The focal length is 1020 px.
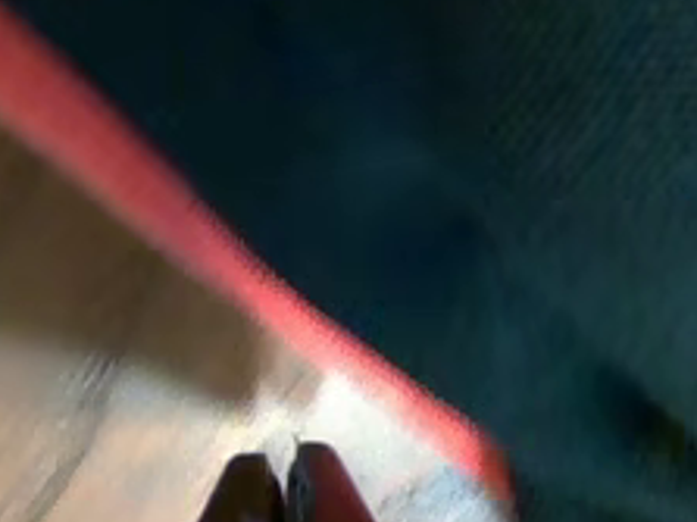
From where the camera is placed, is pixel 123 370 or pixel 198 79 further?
pixel 123 370

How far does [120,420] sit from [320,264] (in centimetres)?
3.1

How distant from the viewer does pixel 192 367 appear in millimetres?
104

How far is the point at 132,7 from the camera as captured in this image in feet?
0.261

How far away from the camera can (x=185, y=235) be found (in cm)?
9.5

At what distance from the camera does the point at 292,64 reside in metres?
0.082

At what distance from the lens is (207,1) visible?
7.9 cm

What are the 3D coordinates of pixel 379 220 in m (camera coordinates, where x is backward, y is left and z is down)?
(-0.088, -0.003, -0.004)

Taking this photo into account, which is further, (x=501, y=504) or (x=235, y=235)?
(x=501, y=504)

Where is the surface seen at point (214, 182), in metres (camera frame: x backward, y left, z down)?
(-0.086, 0.012, -0.007)

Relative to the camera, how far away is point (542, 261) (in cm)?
8.6

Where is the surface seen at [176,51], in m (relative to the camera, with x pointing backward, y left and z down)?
(-0.081, 0.014, -0.017)

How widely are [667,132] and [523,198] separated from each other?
0.040 ft

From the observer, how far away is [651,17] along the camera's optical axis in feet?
0.234

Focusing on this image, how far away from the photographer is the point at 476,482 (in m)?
0.115

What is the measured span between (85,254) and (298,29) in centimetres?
3.3

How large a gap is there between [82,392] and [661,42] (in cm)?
6.5

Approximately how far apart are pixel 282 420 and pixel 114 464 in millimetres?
18

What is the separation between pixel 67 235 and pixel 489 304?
0.040 meters

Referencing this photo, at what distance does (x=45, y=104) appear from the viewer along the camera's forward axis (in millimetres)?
87

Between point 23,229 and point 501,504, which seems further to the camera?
point 501,504
